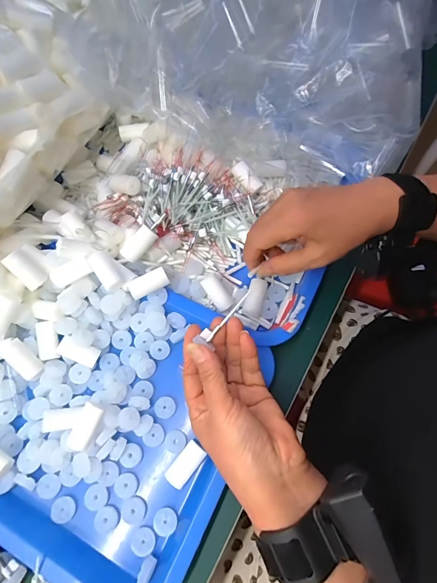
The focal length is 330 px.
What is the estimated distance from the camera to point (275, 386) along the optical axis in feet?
1.106

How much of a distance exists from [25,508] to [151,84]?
45.4cm

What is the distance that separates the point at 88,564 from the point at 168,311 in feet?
0.757

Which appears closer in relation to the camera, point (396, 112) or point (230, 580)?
point (396, 112)

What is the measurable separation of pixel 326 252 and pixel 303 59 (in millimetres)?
231

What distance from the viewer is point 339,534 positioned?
0.210m

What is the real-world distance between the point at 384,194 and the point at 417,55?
0.225 meters

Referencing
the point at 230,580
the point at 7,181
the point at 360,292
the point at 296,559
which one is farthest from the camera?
the point at 360,292

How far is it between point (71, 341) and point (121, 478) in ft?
0.463

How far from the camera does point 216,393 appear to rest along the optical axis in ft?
0.826

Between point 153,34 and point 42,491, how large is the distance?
0.492m

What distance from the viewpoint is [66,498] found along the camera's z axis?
1.024 ft

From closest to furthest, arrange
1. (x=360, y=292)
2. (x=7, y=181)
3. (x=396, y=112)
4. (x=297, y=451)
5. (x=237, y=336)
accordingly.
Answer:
(x=297, y=451) → (x=237, y=336) → (x=7, y=181) → (x=396, y=112) → (x=360, y=292)

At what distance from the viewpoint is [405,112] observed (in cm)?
38.2

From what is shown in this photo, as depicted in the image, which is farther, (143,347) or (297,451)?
(143,347)

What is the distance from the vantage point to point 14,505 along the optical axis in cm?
30.6

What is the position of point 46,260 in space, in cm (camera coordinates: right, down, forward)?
(-18.0, -3.3, 34.8)

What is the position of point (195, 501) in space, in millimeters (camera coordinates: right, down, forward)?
(-21, 199, 317)

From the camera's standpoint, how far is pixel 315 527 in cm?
22.2

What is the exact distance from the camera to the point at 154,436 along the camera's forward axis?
1.078ft

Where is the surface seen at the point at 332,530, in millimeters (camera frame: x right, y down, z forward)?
(73, 153, 213)

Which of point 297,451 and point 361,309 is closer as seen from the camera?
point 297,451

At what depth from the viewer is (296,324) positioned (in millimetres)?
341
